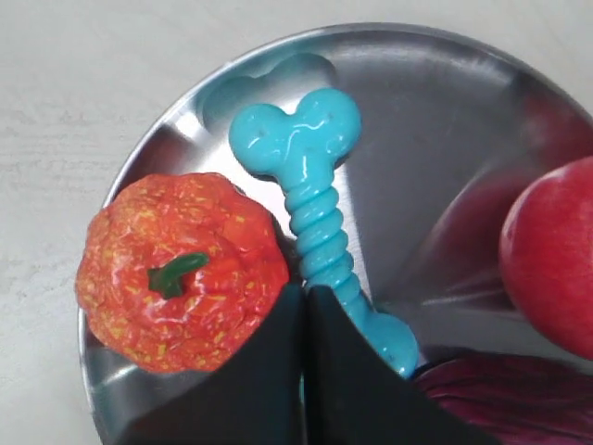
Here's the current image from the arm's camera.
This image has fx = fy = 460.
- Tell which is farther away: pixel (x=393, y=110) or pixel (x=346, y=285). Answer in JSON.
- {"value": "pixel (x=393, y=110)"}
- Tell which is farther away: pixel (x=520, y=75) or pixel (x=132, y=291). Answer in JSON.
- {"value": "pixel (x=520, y=75)"}
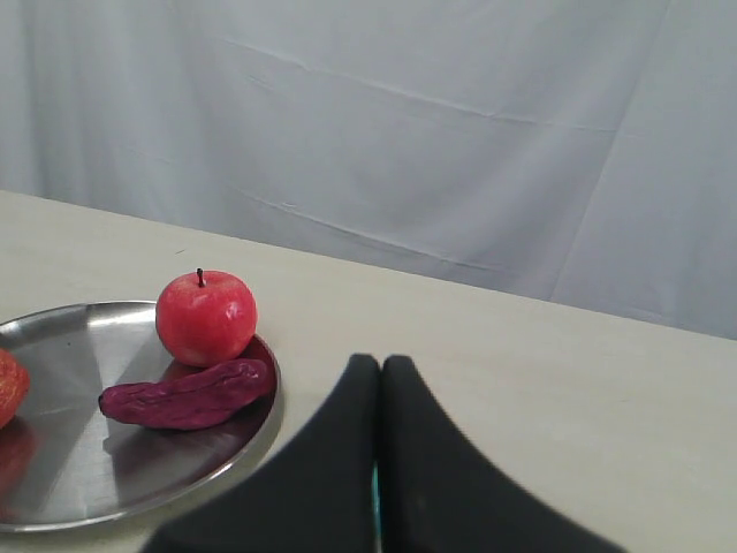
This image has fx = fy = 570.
- Tell which is farther away: pixel (x=325, y=98) or pixel (x=659, y=442). Answer in JSON.
- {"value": "pixel (x=325, y=98)"}
- Tell which is farther away: pixel (x=401, y=406) or pixel (x=88, y=495). Answer in JSON.
- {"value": "pixel (x=88, y=495)"}
